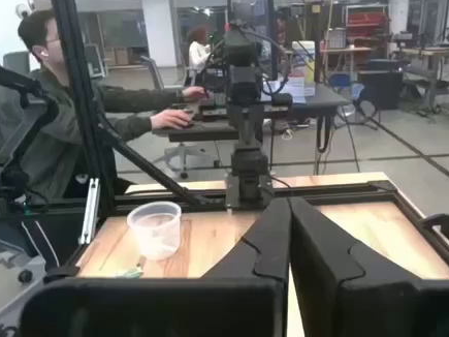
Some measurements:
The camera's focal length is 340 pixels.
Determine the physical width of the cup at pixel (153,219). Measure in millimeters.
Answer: 90 millimeters
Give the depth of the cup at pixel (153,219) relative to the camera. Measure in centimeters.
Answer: 70.7 centimeters
